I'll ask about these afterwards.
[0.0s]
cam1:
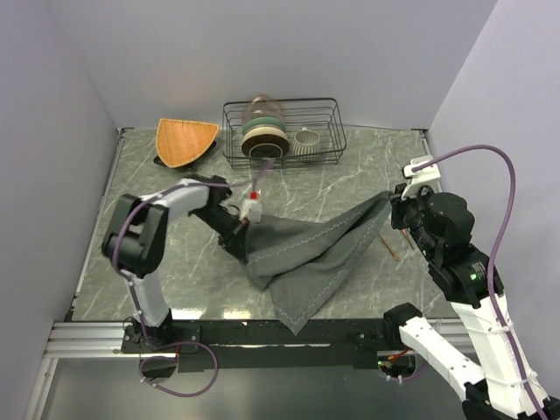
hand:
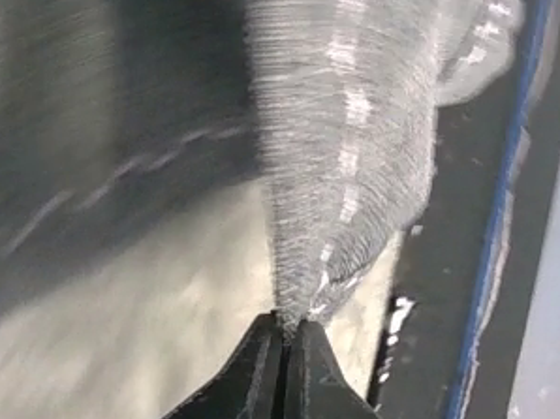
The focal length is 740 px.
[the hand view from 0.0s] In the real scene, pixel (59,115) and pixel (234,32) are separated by 5.9 cm, point to point.
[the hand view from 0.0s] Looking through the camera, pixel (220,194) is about 21.8 cm away.
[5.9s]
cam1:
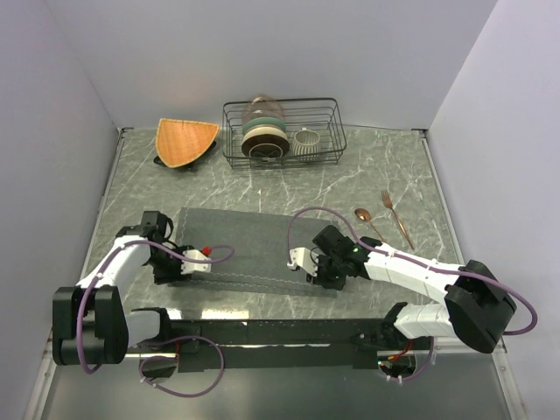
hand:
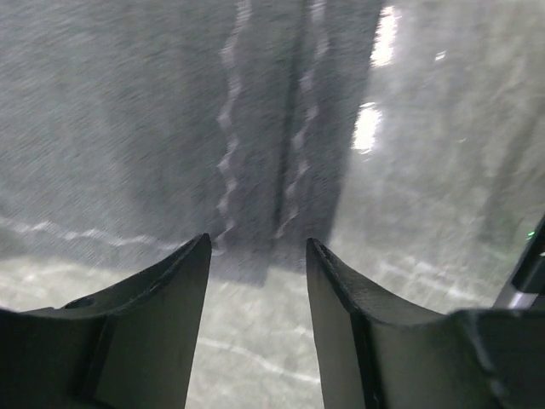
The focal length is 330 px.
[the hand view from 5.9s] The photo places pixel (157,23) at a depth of 11.2 cm.
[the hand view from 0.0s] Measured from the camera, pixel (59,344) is 18.7 cm away.
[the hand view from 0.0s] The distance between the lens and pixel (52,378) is 18.7 cm.
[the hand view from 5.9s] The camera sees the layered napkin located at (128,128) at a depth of 13.4 cm.
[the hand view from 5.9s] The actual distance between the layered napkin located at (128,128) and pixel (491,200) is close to 15.5 cm.
